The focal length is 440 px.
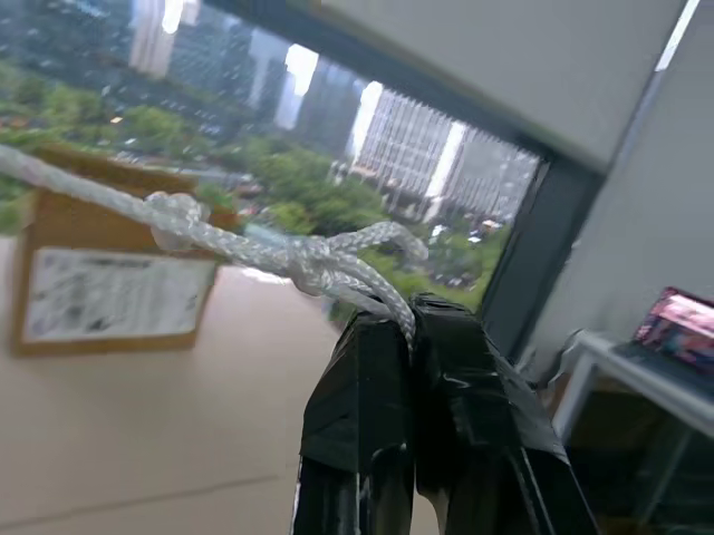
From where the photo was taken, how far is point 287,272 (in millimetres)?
80

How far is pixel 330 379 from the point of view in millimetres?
68

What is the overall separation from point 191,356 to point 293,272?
0.355 m

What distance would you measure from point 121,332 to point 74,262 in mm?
71

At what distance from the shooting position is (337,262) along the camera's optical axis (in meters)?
0.080

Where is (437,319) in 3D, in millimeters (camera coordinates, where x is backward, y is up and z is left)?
(-76, -9, -15)

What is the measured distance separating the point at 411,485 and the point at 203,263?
339 mm

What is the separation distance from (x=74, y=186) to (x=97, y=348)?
1.041ft

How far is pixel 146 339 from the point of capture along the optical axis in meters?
0.375

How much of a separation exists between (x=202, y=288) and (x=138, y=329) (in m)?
0.060

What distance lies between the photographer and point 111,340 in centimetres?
35.2

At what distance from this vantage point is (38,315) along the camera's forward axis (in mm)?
316

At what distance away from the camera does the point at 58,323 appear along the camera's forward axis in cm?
32.5

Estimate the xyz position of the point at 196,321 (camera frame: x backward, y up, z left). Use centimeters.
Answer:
(-39.7, -4.8, 13.9)

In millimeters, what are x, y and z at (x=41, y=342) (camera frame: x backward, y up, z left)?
(-325, -55, 230)

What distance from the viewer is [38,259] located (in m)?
0.302

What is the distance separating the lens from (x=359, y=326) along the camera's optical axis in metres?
0.077
